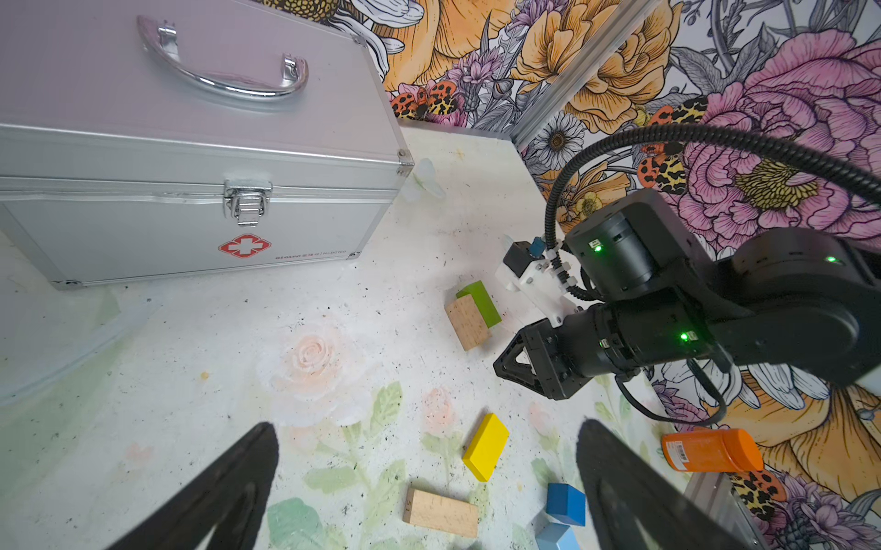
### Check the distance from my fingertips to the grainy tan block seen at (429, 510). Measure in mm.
About 256 millimetres.

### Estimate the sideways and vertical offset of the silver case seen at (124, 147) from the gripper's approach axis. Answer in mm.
Left: 162 millimetres; up: 66 millimetres.

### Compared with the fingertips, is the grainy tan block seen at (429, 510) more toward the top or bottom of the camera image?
Bottom.

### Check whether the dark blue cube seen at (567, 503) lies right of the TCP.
Yes.

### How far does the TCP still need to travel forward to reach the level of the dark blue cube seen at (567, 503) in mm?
About 136 millimetres.

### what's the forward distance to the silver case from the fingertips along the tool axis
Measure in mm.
About 115 millimetres.

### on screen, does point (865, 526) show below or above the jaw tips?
Below.

